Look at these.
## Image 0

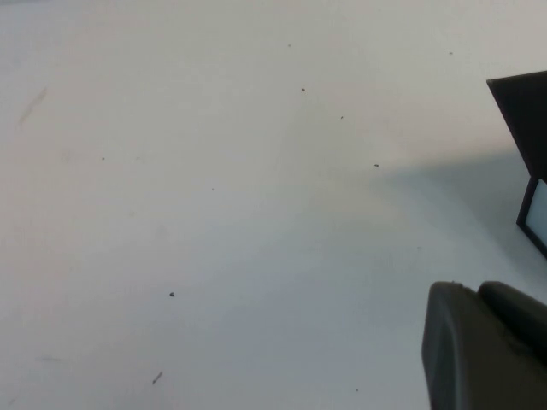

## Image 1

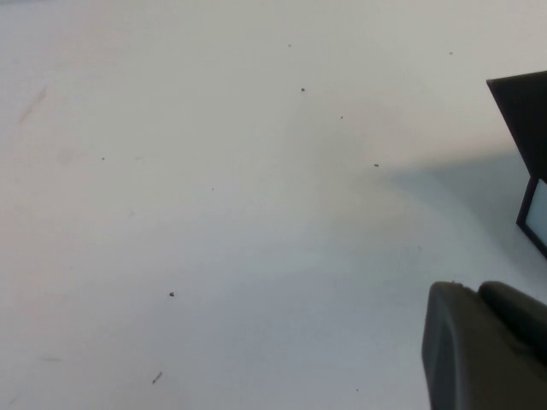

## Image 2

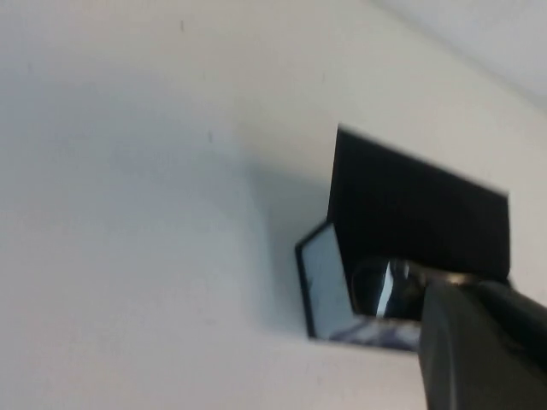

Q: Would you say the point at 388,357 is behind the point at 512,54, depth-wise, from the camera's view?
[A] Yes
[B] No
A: B
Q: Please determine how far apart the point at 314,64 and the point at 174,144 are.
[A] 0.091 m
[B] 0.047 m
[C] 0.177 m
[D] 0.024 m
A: C
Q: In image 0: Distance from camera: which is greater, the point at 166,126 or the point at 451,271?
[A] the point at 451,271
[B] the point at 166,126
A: B
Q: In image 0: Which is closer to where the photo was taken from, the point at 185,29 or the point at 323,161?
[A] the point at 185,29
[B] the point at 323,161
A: B
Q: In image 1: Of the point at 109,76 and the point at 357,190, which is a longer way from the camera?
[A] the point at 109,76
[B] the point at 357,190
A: A
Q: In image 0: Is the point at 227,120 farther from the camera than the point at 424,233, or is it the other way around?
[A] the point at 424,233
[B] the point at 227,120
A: B
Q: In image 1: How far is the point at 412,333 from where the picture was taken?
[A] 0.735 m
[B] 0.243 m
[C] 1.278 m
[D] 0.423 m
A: B
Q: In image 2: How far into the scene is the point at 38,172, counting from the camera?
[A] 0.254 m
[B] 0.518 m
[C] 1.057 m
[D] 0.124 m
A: A
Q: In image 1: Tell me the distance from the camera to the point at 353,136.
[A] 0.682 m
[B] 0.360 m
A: B
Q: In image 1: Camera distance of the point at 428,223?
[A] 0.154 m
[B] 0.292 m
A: B
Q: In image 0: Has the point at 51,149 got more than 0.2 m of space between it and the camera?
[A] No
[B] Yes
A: B
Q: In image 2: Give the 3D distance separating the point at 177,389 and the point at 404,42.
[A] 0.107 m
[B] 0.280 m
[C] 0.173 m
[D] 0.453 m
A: D
